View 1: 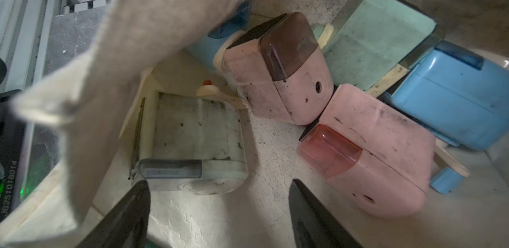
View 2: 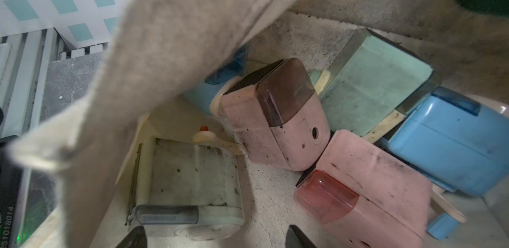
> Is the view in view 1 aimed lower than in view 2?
Yes
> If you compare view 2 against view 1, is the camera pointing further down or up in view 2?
Up
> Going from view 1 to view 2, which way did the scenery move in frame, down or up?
Down
